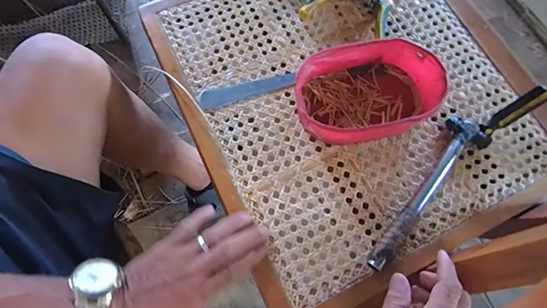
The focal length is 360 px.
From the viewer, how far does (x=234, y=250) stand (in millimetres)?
390

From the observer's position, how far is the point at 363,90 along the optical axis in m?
0.49

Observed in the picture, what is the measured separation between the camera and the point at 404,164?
1.530 ft

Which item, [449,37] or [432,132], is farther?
[449,37]

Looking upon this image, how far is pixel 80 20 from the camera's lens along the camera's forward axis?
0.92 meters

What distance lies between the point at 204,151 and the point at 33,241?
207mm

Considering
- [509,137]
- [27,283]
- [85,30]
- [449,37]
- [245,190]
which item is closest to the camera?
[27,283]

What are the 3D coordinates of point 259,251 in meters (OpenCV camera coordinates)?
(-0.016, 0.112, 0.407)

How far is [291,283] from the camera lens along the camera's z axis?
408 millimetres

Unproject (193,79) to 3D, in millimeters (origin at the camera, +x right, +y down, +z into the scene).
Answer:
(-110, -103, 493)

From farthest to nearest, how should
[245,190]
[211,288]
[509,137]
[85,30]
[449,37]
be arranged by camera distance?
[85,30] > [449,37] > [509,137] > [245,190] > [211,288]

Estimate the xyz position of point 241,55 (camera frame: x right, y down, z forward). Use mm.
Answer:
(-46, -142, 511)

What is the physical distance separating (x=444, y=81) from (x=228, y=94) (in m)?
0.28

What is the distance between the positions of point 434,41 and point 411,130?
159mm

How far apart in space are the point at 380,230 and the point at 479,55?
314mm

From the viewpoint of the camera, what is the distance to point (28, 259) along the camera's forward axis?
369mm

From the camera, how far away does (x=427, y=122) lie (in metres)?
0.49

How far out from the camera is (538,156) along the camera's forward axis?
480mm

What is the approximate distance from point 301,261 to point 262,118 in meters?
0.19

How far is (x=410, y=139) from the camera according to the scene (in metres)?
0.48

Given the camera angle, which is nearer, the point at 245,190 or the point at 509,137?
the point at 245,190

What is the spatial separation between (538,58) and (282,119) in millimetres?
1034

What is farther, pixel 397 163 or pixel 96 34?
pixel 96 34
